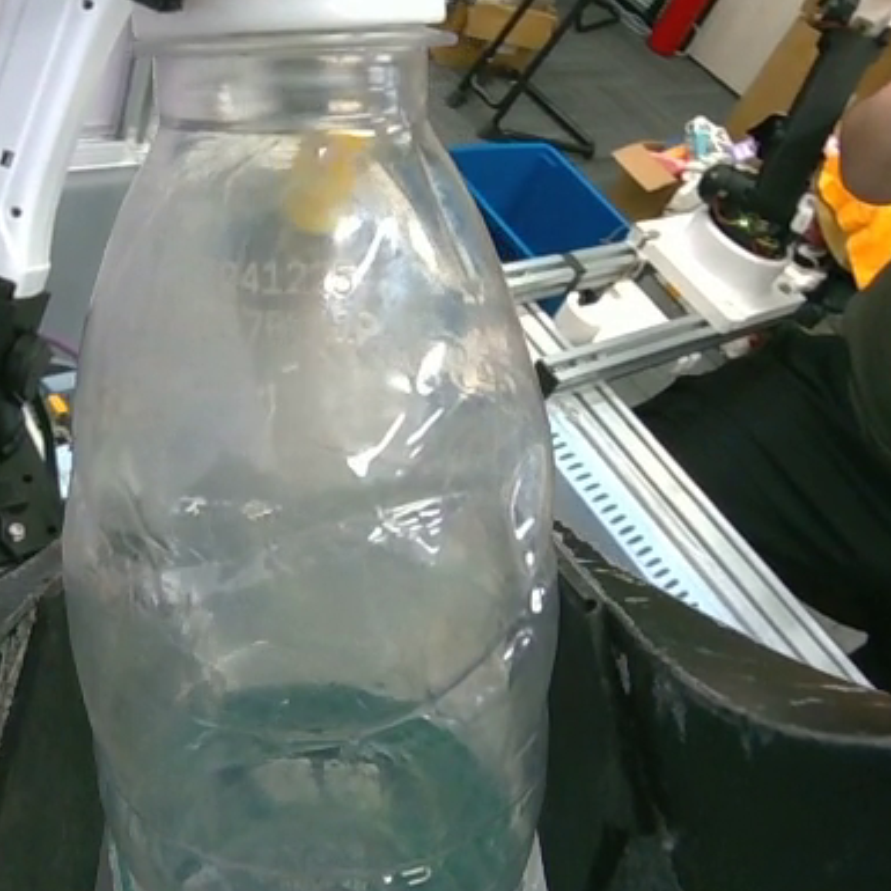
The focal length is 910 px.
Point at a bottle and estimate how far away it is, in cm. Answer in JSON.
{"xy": [306, 549], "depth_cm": 8.2}
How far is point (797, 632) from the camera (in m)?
0.718
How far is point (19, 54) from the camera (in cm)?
43.9
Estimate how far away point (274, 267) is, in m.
0.083
